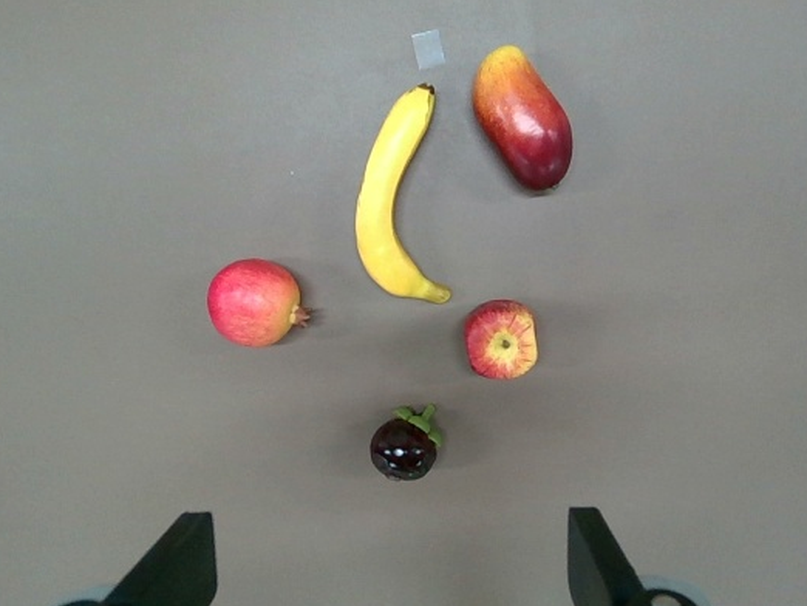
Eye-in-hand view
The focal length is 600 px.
### What planar nudge makes the fingers point straight at the apple at pixel (498, 330), in inches? Count right and up as positive.
+2.6, +0.2

### To aim at the curved yellow banana, where should the TCP go, across and up or down, in inches? Count right and up as positive.
-1.2, +2.3

### The apple at pixel (498, 330) — how far ahead of the fingertips along the approach axis, in inches?
13.5

### how much further forward from the gripper tips to the curved yellow banana
[inches]
14.6

